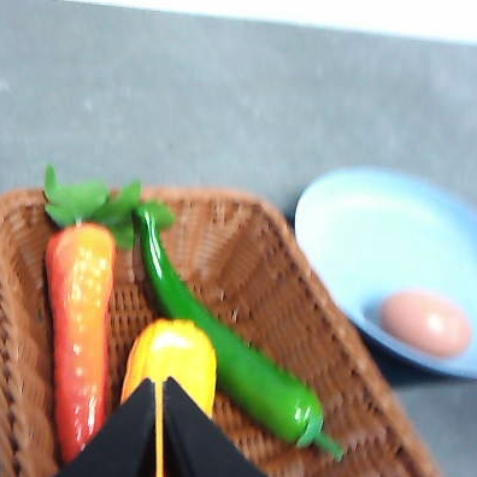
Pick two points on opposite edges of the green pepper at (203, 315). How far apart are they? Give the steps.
Actual span: about 14.9 cm
Edges: (141, 243), (313, 443)
Apparent span = sqrt((313 - 141)^2 + (443 - 243)^2) = 264 px
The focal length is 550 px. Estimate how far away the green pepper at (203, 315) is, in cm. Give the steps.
Depth = focal length * actual span / apparent span = 550 * 14.9 / 264 = 31.0 cm
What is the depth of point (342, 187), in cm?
48.1
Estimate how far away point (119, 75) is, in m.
0.581
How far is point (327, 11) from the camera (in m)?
0.799
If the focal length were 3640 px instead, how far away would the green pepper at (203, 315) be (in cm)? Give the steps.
Depth = focal length * actual span / apparent span = 3640 * 14.9 / 264 = 205.4 cm
